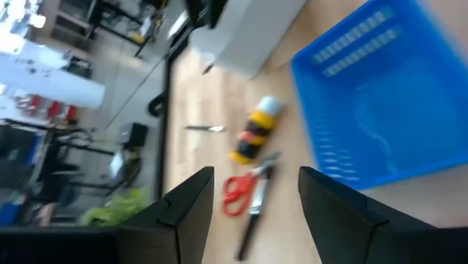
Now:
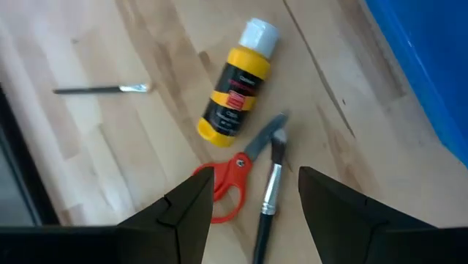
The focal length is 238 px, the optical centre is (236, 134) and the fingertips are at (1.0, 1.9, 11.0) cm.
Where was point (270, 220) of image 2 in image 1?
[256, 219]
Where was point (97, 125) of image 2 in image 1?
[196, 148]
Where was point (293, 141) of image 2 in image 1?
[279, 170]
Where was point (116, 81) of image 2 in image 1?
[211, 124]
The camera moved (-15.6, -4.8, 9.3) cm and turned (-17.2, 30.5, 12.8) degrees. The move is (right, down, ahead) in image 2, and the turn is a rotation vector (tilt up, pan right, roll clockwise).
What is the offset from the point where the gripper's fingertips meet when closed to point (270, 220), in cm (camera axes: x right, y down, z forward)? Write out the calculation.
Match in image 1: (256, 219)
Lens distortion: small
Without the rotation = (256, 219) rotated by (17.2, -30.5, -12.8) degrees = (136, 155)
Parallax in x = 136 - 270 = -134 px
Pixels from centre = 136 - 236 = -100 px
Depth = (focal length × move right - pixels from centre × move ahead) / parallax = (238 × (-15.6) - (-100) × 9.3) / (-134) = (-3712.8 - (-930)) / (-134) = -2782.8 / (-134) = 20.8 cm
Right of the camera = (x - centre x) × depth / focal length = (270 - 236) × 20.8 / 238 = 3.0 cm
Down from the camera = (y - centre y) × depth / focal length = (220 - 134) × 20.8 / 238 = 7.5 cm
From the fingertips = (right, down, depth) - fingertips = (3.0, 7.5, 20.8) - (1.0, 1.9, 11.0) = (2.0, 5.6, 9.8) cm
If I closed now, would that point be between the fingertips? no
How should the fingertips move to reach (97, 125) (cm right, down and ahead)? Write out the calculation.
Match in image 1: (196, 148)
Lens distortion: small
Without the rotation = (196, 148) rotated by (17.2, -30.5, -12.8) degrees = (29, 97)
Parallax in x = 29 - 97 = -68 px
Pixels from centre = 29 - 236 = -207 px
Depth = (focal length × move right - pixels from centre × move ahead) / parallax = (238 × (-15.6) - (-207) × 9.3) / (-68) = (-3712.8 - (-1925.1)) / (-68) = -1787.7 / (-68) = 26.3 cm
Right of the camera = (x - centre x) × depth / focal length = (97 - 236) × 26.3 / 238 = -15.4 cm
Down from the camera = (y - centre y) × depth / focal length = (125 - 134) × 26.3 / 238 = -1.0 cm
From the fingertips = (right, down, depth) - fingertips = (-15.4, -1.0, 26.3) - (1.0, 1.9, 11.0) = (-16.4, -2.9, 15.3) cm
If I closed now, would that point be between the fingertips? no
